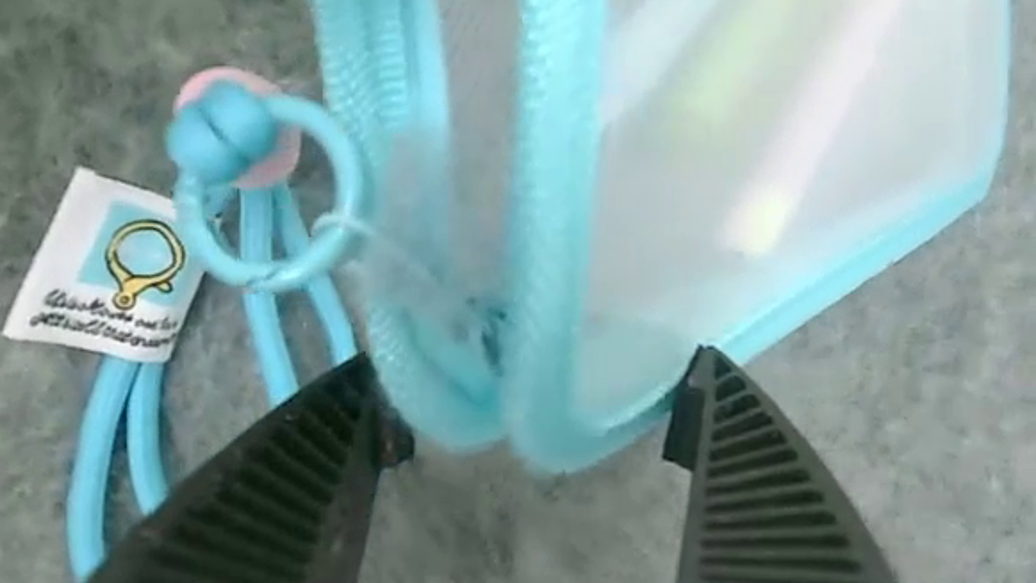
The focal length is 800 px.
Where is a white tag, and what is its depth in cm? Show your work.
Position in the image: (111, 282)
Edges: (84, 348), (146, 192)
Size in the image = sqrt((146 - 84)^2 + (348 - 192)^2) = 168 px
Actual size ≈ 2.9 cm
Depth = focal length * actual size / size in the image = 800 * 2.9 / 168 = 13.8 cm
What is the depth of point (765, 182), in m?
0.197
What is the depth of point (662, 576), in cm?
19.5
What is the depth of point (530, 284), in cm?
11.5
